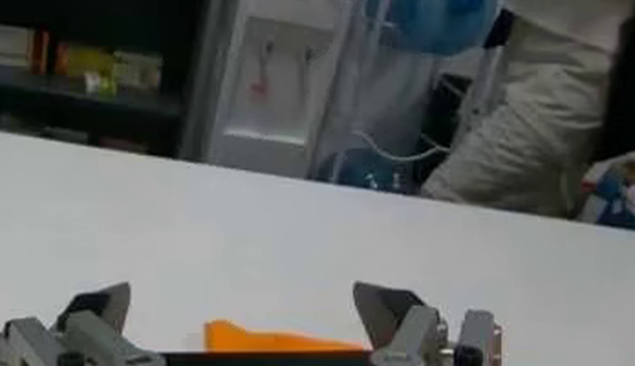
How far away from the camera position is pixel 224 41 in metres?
1.55

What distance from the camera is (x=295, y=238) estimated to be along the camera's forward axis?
1.680 feet

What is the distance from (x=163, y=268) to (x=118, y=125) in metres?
1.48

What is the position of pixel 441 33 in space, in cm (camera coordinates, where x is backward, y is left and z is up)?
(-156.8, -30.5, 37.5)

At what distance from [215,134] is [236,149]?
7.4 centimetres

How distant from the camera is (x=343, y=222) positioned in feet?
1.85

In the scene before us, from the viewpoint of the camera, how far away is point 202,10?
1.56 meters

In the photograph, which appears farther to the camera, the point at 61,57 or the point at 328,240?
the point at 61,57

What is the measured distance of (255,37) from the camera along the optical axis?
1500 millimetres

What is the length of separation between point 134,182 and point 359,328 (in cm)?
23.3

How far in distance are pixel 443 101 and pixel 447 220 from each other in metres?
1.36

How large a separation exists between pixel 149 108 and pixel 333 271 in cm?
123.0

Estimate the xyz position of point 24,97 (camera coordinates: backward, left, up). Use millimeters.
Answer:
(-1752, 908, 264)

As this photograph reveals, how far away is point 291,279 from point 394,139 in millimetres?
1700

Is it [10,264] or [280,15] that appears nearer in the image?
[10,264]

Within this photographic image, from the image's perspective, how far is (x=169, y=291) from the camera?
401 millimetres

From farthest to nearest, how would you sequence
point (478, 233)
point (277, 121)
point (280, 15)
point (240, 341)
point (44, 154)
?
1. point (277, 121)
2. point (280, 15)
3. point (478, 233)
4. point (44, 154)
5. point (240, 341)

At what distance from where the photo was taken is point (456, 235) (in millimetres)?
606

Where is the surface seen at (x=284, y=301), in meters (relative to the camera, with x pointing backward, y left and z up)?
(-0.432, 0.025, -0.083)

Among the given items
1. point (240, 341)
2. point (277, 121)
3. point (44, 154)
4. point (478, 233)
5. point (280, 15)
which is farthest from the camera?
point (277, 121)

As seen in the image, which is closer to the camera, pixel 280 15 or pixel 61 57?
pixel 280 15

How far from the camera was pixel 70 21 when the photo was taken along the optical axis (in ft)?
5.52

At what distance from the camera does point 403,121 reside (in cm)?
210.2
